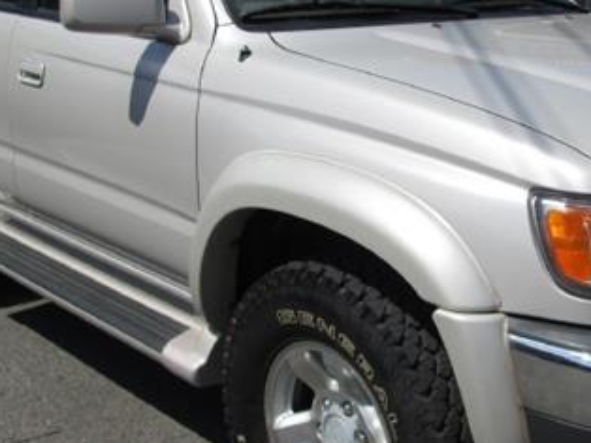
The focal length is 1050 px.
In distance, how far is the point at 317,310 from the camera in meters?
2.58

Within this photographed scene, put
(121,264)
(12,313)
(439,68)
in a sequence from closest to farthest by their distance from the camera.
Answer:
(439,68), (121,264), (12,313)

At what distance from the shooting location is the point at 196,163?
299 centimetres

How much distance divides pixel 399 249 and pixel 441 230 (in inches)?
4.0

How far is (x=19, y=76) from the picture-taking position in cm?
388

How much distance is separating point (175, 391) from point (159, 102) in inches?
55.1

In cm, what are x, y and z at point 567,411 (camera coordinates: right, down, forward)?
(55, 38, 209)

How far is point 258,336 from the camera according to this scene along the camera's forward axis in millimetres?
2792

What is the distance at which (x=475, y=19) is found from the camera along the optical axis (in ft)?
10.9

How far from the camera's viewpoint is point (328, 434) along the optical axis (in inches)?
108

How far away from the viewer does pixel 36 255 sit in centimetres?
404

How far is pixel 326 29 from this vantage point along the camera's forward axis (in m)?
3.02

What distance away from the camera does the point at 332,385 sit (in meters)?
2.68

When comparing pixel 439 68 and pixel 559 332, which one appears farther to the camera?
pixel 439 68

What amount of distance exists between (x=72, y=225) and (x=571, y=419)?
7.19 feet

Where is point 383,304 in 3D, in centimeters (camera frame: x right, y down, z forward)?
(20, 19, 243)

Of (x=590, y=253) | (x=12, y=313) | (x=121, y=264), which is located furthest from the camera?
(x=12, y=313)

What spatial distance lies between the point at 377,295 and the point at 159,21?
1087 millimetres

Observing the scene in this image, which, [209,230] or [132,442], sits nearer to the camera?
[209,230]

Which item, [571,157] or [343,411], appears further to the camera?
[343,411]

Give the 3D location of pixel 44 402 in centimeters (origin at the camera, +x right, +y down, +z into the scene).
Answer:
(-92, 67, 407)

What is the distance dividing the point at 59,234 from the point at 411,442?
6.41 feet

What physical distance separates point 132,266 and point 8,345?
4.57 feet
